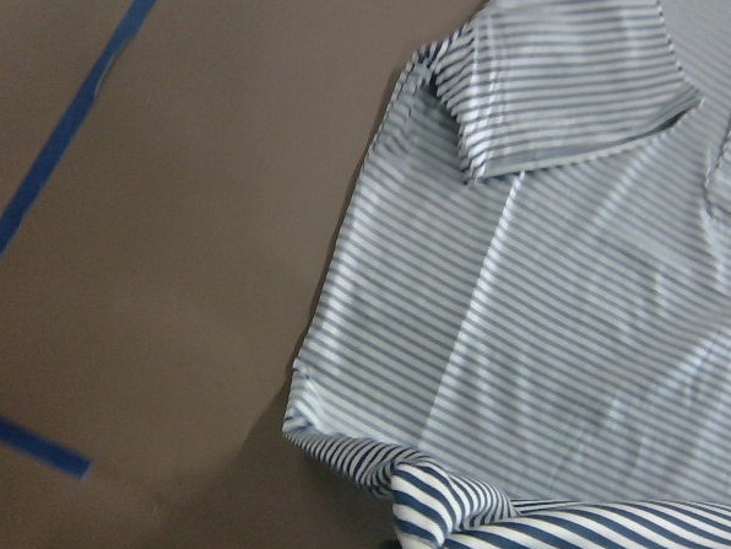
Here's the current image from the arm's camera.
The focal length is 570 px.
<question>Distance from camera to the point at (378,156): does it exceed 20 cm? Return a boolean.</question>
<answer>true</answer>
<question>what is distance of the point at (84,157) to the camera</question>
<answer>30 cm</answer>
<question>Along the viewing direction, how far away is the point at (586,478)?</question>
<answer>33 cm</answer>
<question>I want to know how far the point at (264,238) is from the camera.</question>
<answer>31 cm</answer>
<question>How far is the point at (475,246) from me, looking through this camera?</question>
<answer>33 cm</answer>
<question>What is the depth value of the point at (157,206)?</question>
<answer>30 cm</answer>
